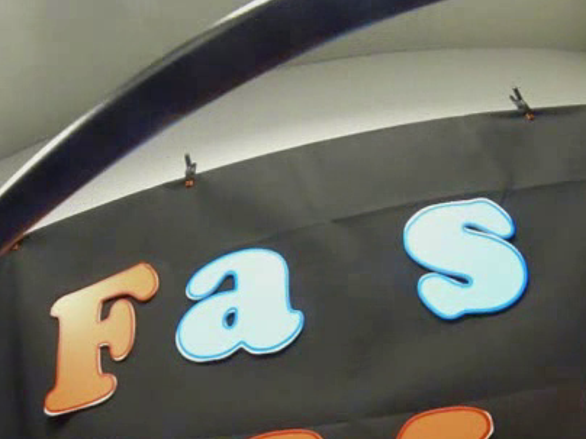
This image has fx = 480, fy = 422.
Camera-wise, the spot at x=496, y=322 or the spot at x=277, y=302, which is closer? -> The spot at x=496, y=322
Which sits in front relative to the camera, the spot at x=158, y=342 or the spot at x=566, y=342? -> The spot at x=566, y=342
Less than 2000 mm between the lens and the spot at x=345, y=183? -> Yes
